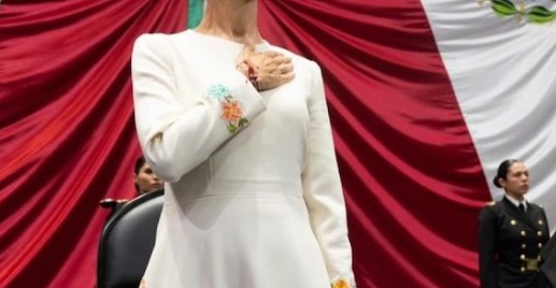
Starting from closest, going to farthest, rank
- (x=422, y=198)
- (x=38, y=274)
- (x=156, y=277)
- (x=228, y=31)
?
(x=156, y=277) → (x=228, y=31) → (x=38, y=274) → (x=422, y=198)

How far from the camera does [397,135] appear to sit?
4.47m

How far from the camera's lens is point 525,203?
14.3 ft

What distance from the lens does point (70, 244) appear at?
12.7 feet

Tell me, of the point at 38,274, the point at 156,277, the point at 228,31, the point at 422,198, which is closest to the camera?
the point at 156,277

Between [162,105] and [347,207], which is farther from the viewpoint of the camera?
[347,207]

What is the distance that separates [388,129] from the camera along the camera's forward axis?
4.46m

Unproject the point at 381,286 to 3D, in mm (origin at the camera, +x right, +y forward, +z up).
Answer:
(482, 4327, -667)

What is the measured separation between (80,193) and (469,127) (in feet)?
6.50

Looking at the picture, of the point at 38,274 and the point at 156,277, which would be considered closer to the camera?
the point at 156,277

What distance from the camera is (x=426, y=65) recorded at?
4642 mm

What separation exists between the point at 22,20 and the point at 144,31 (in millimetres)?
541

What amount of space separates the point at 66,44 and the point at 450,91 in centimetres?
192

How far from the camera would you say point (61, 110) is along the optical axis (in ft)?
13.0

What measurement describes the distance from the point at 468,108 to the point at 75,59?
1973mm

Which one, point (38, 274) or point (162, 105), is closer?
point (162, 105)

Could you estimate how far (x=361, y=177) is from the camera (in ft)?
14.3

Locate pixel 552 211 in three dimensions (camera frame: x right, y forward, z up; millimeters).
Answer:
(1380, 4694, -339)

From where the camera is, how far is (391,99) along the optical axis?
178 inches

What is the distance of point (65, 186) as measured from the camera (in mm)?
3897

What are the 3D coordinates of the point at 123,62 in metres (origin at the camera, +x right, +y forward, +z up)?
(-0.70, 4.09, 0.36)

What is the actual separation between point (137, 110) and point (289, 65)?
0.70 feet

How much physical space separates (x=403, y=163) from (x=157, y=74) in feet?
11.0
